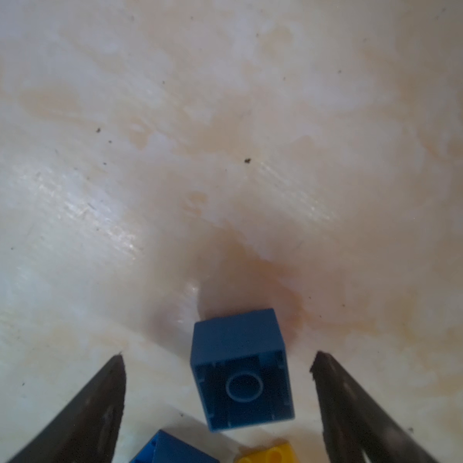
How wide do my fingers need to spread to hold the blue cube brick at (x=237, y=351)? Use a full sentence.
Measured across, the blue cube brick at (x=237, y=351) comes to 32 millimetres.
